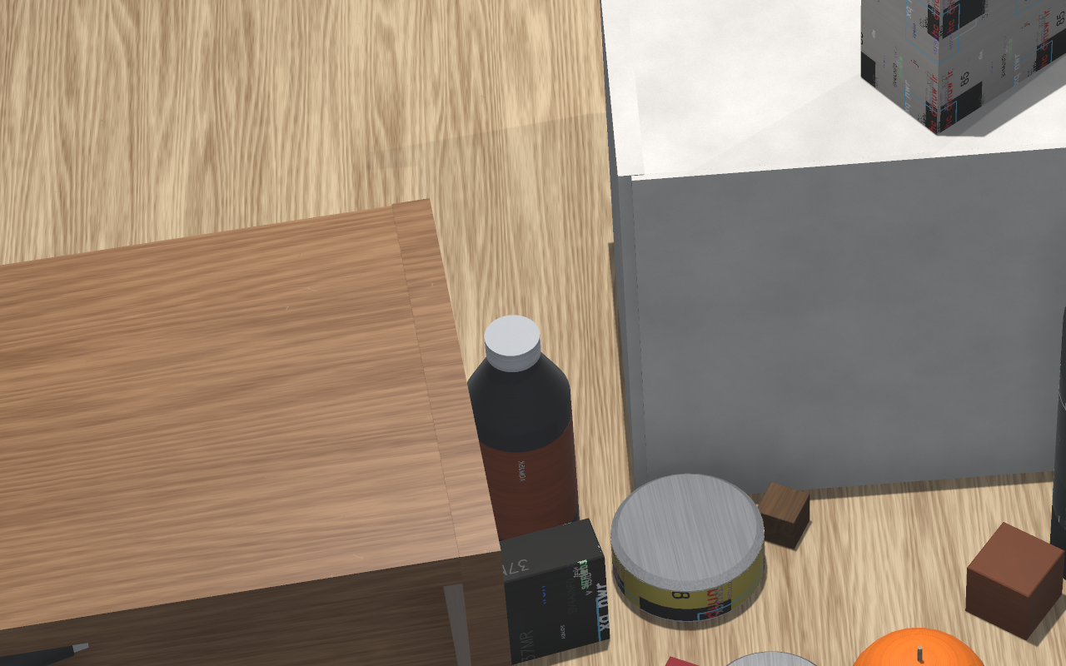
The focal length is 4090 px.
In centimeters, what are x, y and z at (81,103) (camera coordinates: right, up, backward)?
(-28.4, 14.4, -256.5)

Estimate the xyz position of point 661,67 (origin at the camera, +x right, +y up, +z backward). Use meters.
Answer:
(0.069, 0.142, -2.185)

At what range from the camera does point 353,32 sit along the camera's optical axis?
2.596m

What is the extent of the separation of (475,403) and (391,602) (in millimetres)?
245

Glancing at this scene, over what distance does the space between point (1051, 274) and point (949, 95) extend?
0.436 feet

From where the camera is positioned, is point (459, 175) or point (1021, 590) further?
point (459, 175)

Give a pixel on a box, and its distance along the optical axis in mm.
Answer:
(555, 590), 2207 mm

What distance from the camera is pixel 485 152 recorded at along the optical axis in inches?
99.04

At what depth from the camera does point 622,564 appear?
7.372ft

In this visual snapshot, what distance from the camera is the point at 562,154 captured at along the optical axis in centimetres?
251.1

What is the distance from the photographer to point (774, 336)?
7.289 ft

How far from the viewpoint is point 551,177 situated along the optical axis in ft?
8.195

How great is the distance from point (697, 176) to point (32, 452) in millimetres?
462

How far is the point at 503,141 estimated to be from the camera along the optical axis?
8.273 ft

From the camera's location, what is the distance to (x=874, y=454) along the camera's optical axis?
2.298 meters

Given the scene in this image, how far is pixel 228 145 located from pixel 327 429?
2.447 feet

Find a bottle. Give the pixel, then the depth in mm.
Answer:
(524, 430), 2213 mm

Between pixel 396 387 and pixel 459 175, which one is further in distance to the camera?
pixel 459 175

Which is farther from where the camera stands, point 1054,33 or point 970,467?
point 970,467
